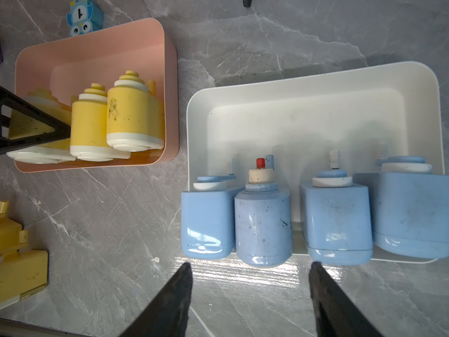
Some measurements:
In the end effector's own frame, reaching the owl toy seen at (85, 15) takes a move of 0.274 meters left, 0.153 meters up and 0.312 meters forward.
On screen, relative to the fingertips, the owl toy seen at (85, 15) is higher.
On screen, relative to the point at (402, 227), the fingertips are lower.
